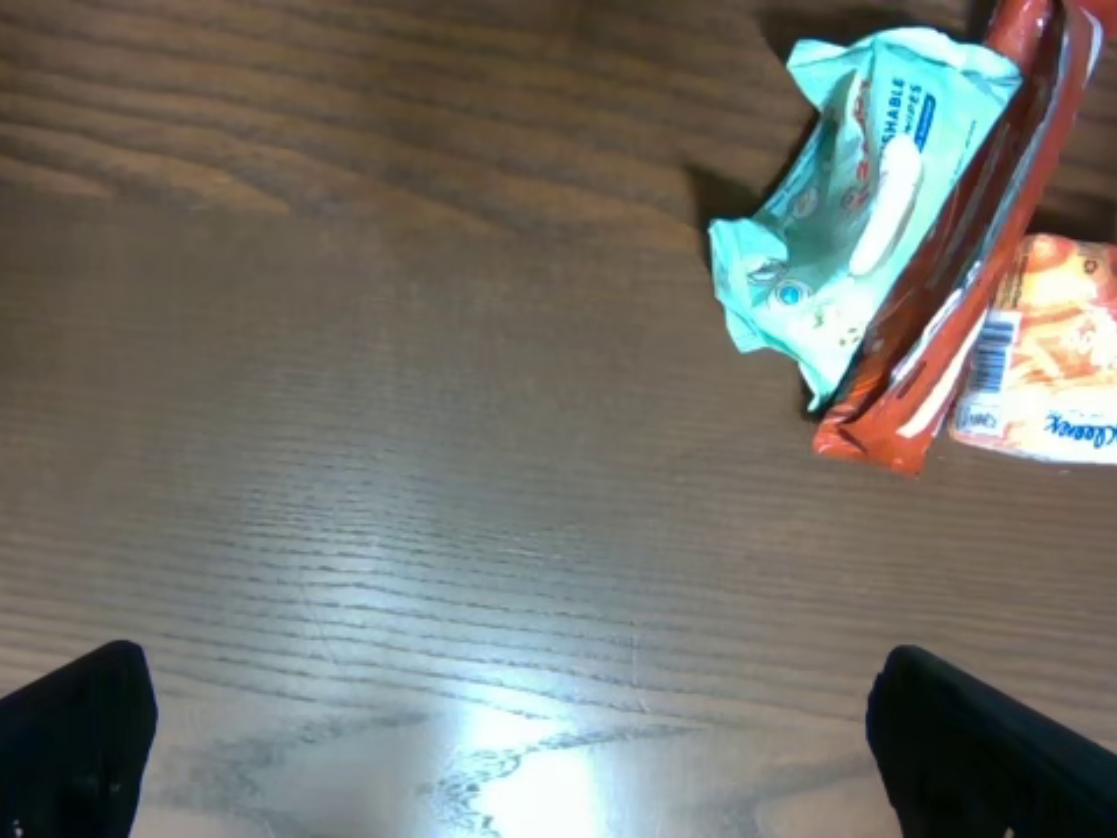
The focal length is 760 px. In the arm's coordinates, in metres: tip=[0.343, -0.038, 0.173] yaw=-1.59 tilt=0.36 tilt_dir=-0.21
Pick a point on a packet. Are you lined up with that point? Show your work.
Packet: pixel (1066, 341)
Where the gripper would land: (468, 461)
Offset right in the picture ≈ 0.199 m
Offset up in the picture ≈ 0.047 m
Picture right, in the arm's axes = (cos(yaw), sin(yaw)) = (cos(-1.59), sin(-1.59)) = (-0.019, -1.000)
Picture up, in the arm's axes = (-sin(yaw), cos(yaw)) = (1.000, -0.019)
Move = offset right × picture right + offset up × picture up = 0.199 × (-0.019, -1.000) + 0.047 × (1.000, -0.019) = (0.043, -0.200) m
Goal = tip + move = (0.343, -0.038) + (0.043, -0.200) = (0.386, -0.238) m
Distance to move = √(0.043² + (-0.200)²) = 0.205 m
Lined up (within 0.02 m)? 0.205 ≥ 0.02, so no
